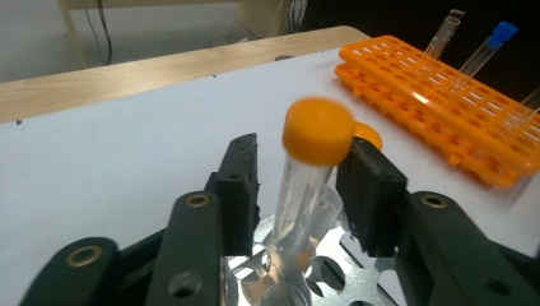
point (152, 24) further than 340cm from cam No
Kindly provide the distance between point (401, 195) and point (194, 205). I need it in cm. Best guess: 5.7cm.
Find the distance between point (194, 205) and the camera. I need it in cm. That's 7.2cm.
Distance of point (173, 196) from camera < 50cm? Yes
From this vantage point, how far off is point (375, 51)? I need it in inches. Somewhere near 14.5in.
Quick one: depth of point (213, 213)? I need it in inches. It's roughly 2.7in from the lens.
